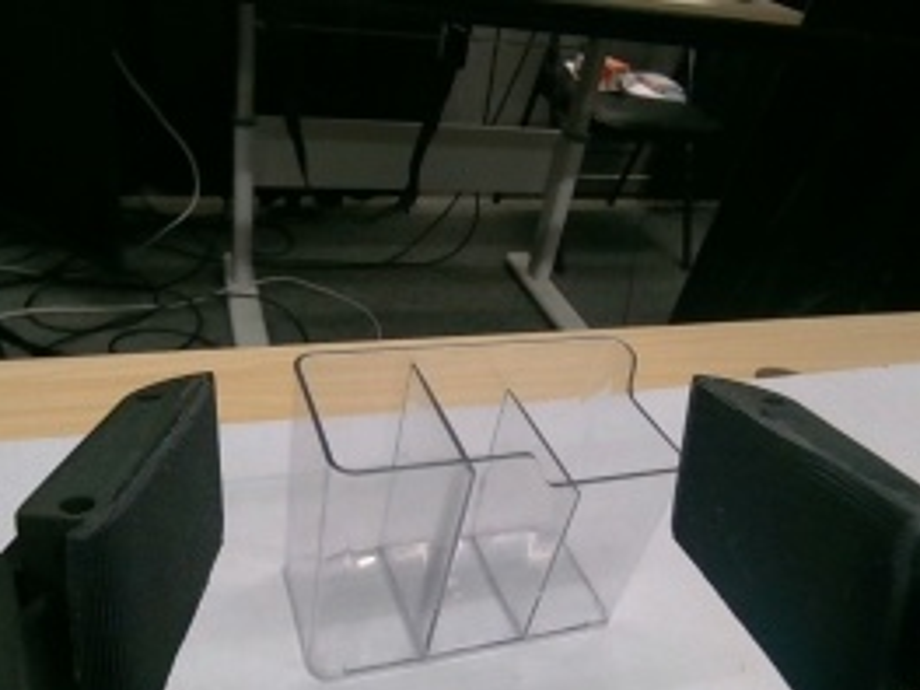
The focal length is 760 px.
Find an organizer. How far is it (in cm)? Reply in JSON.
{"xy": [480, 464], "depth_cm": 22.0}
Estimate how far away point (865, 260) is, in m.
1.237
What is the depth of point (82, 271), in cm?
166.2
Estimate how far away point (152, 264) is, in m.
1.720
